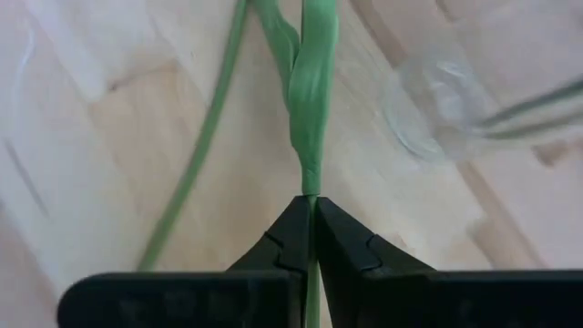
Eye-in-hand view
Relative to the camera, pixel (x=377, y=219) sits at a depth of 13.9 centimetres.
Looking through the camera, pixel (x=339, y=280) is about 7.3 centimetres away.
The distance between the camera and pixel (x=357, y=249) comes out to 6.7 centimetres.
From the lens, pixel (x=40, y=137) is about 12.4 centimetres away.
The nearer to the camera, of pixel (x=523, y=205) and pixel (x=14, y=180), is pixel (x=14, y=180).
